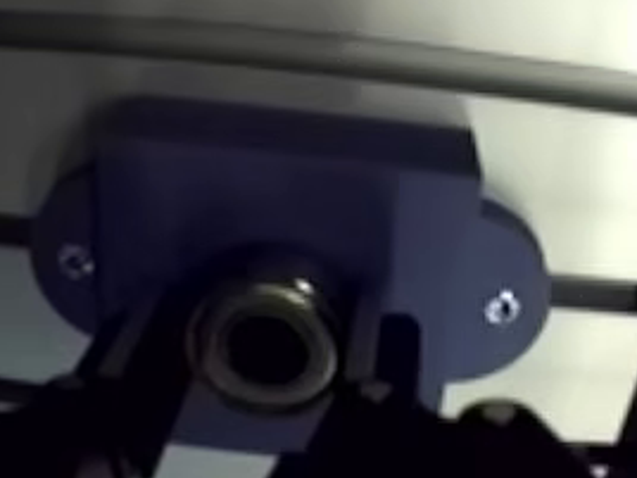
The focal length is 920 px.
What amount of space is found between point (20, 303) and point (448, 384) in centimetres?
10.8

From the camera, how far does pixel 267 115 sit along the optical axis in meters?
0.19

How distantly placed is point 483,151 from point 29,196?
105 mm

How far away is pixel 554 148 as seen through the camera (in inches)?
7.51

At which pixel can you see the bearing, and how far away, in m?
(262, 343), 0.180 m

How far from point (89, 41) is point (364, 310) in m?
0.08

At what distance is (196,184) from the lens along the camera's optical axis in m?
0.17

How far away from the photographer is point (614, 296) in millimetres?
214

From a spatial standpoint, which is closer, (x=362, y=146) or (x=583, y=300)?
(x=362, y=146)

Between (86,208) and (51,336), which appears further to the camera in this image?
(51,336)

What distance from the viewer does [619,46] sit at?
0.584 feet

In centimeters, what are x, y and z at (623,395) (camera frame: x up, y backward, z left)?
(-4.0, -21.9, -7.7)

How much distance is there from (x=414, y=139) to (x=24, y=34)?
0.09m

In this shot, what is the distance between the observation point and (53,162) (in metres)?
0.20

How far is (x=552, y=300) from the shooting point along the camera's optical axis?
0.21 meters

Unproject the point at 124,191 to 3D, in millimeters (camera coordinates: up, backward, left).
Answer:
(9, -176, 38)

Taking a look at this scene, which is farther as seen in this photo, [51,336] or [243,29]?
[51,336]

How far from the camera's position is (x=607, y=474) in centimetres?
23.4
